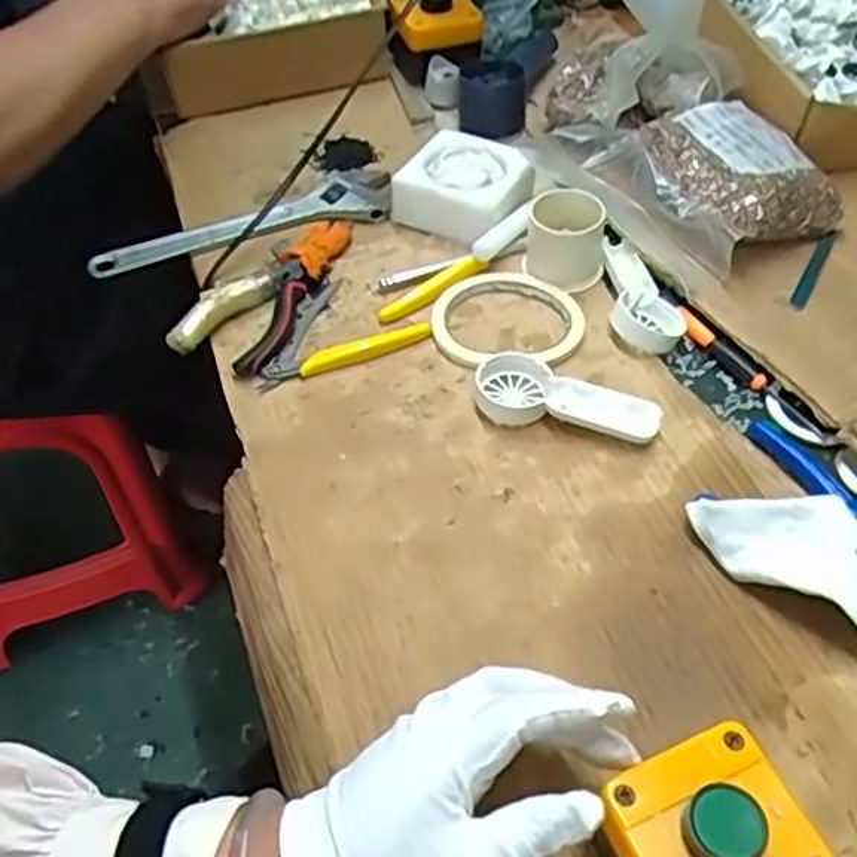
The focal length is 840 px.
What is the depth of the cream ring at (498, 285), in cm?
56.7
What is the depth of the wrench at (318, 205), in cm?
62.5
